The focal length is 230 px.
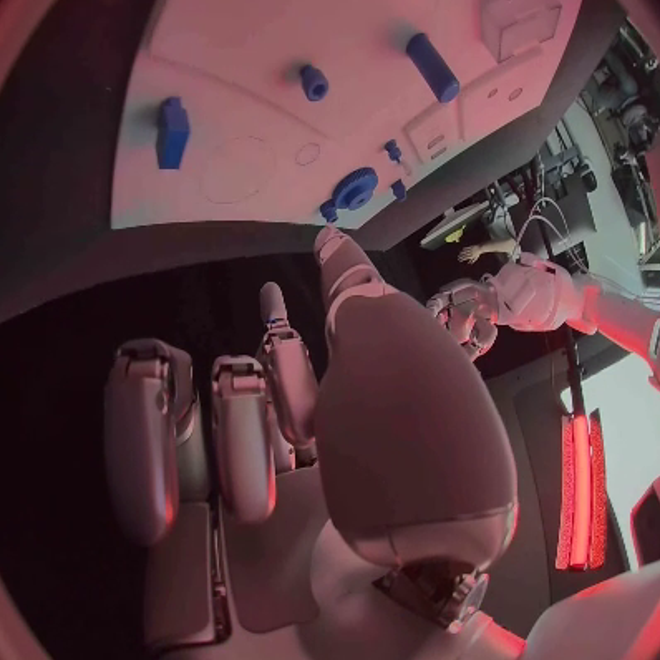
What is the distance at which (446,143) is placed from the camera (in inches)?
9.08

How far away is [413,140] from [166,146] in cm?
23.2

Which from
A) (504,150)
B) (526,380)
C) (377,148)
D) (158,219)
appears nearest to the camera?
(158,219)

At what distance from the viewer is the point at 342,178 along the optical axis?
0.762 ft

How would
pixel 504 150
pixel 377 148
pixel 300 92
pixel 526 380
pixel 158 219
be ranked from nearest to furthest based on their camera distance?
pixel 300 92, pixel 158 219, pixel 377 148, pixel 504 150, pixel 526 380

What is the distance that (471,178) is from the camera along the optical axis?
16.70 inches

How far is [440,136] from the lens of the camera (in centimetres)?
21.0

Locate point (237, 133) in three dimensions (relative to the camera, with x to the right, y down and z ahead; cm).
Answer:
(-6.0, -10.3, 11.8)

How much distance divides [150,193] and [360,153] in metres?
0.19

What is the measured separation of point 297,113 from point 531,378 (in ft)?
9.27

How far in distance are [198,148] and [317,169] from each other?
0.12 meters

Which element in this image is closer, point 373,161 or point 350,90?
point 350,90

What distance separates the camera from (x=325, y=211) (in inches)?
10.54

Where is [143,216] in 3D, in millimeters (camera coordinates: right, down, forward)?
(-140, -69, 126)

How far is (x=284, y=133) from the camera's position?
0.454 feet

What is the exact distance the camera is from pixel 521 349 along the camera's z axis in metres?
2.03

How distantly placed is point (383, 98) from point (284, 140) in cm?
8.0

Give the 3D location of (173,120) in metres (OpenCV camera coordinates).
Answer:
(-0.071, -0.077, 0.070)

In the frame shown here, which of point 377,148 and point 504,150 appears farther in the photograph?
point 504,150

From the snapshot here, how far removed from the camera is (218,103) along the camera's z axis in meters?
0.09

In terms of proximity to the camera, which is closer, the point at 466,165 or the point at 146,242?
the point at 146,242

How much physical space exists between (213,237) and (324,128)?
15.0 centimetres

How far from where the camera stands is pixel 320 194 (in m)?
0.25
